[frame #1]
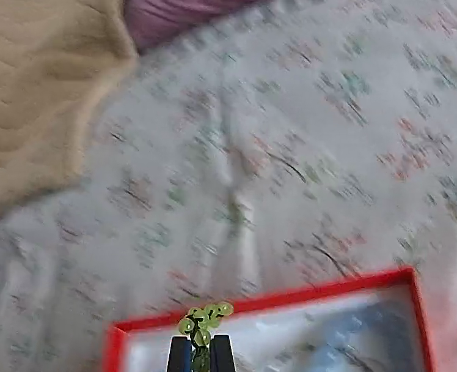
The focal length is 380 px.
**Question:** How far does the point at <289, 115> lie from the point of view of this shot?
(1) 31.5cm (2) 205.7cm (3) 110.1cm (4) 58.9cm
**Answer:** (1) 31.5cm

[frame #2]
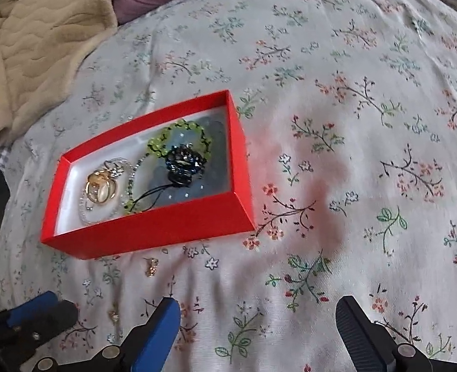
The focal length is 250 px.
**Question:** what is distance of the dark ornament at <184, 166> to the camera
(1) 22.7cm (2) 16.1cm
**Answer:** (2) 16.1cm

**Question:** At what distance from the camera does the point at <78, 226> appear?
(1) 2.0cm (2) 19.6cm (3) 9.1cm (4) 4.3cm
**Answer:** (2) 19.6cm

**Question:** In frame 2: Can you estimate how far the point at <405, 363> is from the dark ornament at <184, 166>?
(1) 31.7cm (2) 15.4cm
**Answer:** (2) 15.4cm

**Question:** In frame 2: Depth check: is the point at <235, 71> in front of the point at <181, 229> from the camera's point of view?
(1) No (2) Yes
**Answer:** (1) No

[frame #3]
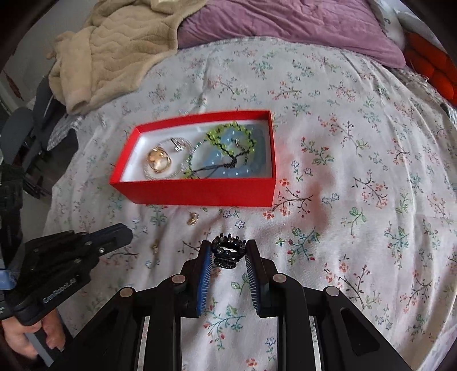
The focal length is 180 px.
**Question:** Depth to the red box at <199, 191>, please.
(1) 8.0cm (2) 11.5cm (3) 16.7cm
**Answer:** (3) 16.7cm

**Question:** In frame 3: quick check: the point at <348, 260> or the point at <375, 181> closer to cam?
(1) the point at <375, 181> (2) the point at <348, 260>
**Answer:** (2) the point at <348, 260>

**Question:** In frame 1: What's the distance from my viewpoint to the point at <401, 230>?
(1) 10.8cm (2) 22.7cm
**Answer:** (2) 22.7cm

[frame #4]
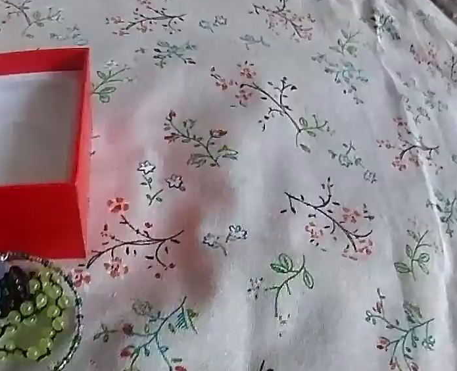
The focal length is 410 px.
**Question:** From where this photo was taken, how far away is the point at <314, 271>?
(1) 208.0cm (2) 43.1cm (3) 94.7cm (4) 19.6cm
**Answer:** (4) 19.6cm

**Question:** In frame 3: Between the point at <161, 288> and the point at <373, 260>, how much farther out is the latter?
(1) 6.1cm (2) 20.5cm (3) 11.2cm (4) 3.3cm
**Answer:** (1) 6.1cm

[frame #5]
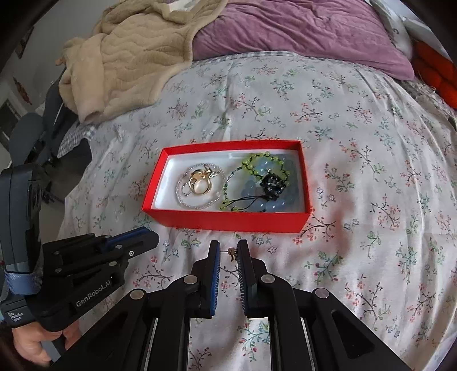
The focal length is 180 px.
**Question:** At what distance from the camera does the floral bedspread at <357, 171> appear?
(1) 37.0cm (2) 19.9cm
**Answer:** (2) 19.9cm

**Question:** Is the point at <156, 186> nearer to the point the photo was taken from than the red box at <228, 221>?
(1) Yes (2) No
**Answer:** (2) No

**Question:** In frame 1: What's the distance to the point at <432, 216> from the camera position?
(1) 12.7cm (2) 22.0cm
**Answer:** (2) 22.0cm

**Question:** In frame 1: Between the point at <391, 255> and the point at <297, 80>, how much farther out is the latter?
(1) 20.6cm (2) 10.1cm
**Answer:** (2) 10.1cm

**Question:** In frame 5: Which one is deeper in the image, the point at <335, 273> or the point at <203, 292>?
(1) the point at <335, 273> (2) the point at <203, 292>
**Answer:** (1) the point at <335, 273>

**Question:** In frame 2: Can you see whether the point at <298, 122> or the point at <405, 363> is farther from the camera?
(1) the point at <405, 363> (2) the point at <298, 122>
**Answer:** (2) the point at <298, 122>

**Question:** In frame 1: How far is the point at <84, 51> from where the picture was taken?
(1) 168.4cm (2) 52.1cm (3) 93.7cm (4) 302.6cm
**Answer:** (2) 52.1cm

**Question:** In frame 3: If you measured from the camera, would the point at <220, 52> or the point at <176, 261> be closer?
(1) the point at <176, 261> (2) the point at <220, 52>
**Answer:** (1) the point at <176, 261>

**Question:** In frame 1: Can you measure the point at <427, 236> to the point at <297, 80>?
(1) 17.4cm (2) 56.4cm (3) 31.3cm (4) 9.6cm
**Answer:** (1) 17.4cm

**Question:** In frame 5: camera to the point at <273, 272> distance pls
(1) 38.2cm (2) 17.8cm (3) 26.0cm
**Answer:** (2) 17.8cm

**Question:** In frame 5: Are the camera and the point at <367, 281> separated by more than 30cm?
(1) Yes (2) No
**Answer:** (2) No

